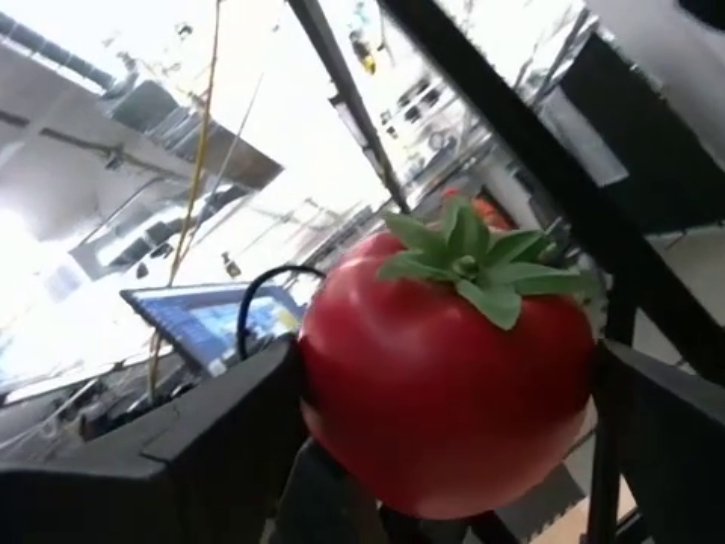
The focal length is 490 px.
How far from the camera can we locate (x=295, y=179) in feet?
13.949

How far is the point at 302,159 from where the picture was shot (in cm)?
423.4

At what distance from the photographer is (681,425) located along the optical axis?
0.071m

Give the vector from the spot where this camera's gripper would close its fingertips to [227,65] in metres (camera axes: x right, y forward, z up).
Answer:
(-0.862, 3.047, 1.317)

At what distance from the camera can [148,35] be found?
2.850 m

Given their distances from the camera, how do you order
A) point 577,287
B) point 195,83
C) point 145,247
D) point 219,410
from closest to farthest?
point 219,410 < point 577,287 < point 195,83 < point 145,247

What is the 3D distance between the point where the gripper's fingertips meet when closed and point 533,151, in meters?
0.347

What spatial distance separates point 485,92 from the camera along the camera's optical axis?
15.84 inches

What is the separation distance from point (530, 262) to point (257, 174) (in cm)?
411.7

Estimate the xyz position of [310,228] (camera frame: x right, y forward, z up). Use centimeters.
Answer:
(-45.9, 447.2, 38.7)

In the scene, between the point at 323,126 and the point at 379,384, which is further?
the point at 323,126

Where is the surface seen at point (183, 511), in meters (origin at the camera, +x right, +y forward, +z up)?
(-0.022, 0.062, -0.030)

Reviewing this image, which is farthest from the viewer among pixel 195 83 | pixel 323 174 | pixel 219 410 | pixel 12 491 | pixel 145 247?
pixel 323 174

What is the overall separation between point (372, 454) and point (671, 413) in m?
0.055

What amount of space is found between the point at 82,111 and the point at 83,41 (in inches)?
19.84

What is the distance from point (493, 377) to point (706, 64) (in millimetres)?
3728

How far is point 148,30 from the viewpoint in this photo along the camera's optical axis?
9.271 ft

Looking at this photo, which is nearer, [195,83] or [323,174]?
[195,83]

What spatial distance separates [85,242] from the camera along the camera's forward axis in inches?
148.29

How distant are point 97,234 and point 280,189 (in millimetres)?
1411

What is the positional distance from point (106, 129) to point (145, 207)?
0.722 meters

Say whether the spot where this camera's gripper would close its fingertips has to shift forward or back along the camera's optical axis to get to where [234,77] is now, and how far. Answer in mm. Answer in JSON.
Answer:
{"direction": "forward", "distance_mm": 3150}

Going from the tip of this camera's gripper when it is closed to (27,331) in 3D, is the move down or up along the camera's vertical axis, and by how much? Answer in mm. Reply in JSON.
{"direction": "down", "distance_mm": 433}

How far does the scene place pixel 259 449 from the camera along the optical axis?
3.29 inches

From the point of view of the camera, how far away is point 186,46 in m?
3.022

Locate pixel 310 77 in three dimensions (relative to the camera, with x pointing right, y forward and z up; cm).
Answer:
(-37.4, 362.3, 141.8)

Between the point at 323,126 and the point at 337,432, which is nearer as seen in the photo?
the point at 337,432
